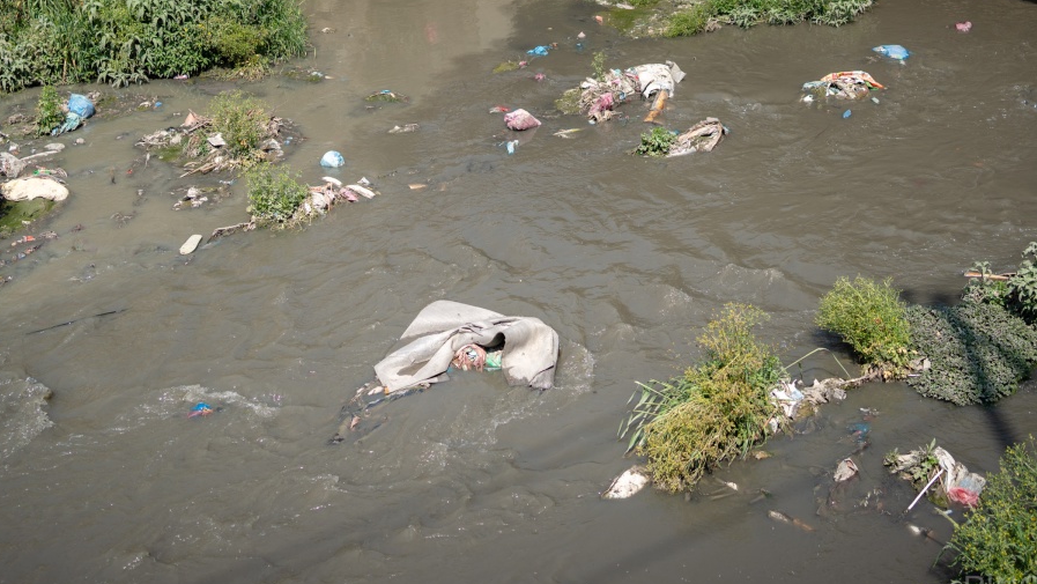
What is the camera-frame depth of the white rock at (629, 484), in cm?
510.5
